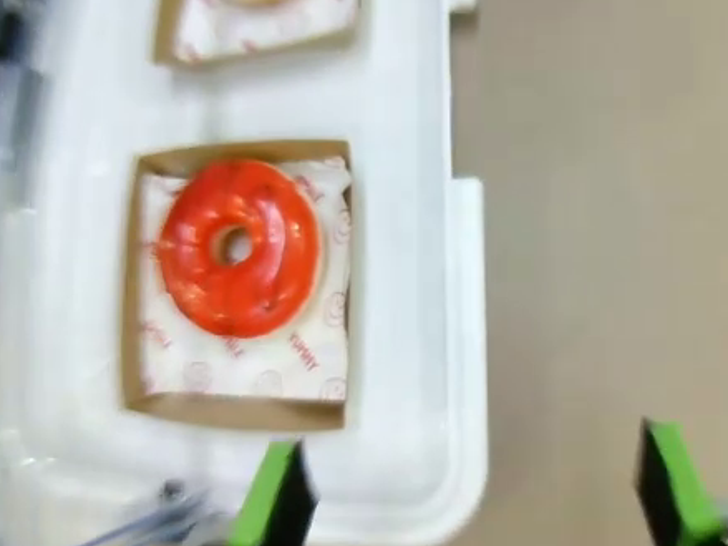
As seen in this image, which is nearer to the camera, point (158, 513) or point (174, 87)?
point (158, 513)

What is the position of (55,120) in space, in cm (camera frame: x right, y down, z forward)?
(-21.9, -10.5, 37.7)

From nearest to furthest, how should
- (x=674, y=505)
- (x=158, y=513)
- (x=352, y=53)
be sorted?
(x=674, y=505) → (x=158, y=513) → (x=352, y=53)

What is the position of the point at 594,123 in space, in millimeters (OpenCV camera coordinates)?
(123, -81, 301)

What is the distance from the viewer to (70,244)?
0.369 metres

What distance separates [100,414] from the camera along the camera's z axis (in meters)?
0.350

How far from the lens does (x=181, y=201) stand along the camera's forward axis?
0.307m

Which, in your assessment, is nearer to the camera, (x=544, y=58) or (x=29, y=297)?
(x=544, y=58)

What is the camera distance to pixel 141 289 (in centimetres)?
32.7

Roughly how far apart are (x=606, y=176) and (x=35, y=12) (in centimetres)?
40.4

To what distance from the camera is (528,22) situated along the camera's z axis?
1.038ft

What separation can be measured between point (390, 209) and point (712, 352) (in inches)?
7.33

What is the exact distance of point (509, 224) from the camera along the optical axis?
30.5 centimetres

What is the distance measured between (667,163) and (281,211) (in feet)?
0.671

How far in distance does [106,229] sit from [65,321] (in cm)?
6.7

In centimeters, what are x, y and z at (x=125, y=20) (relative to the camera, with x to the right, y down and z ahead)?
(-17.4, -17.7, 38.2)

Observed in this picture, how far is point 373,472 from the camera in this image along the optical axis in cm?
30.1

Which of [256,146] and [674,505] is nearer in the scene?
[674,505]

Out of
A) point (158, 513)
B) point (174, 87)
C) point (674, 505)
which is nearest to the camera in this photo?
point (674, 505)

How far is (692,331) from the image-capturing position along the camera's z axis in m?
0.276

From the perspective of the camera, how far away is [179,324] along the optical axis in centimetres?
33.5

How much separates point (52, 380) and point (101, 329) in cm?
5.6

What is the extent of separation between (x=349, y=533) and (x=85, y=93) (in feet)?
1.089
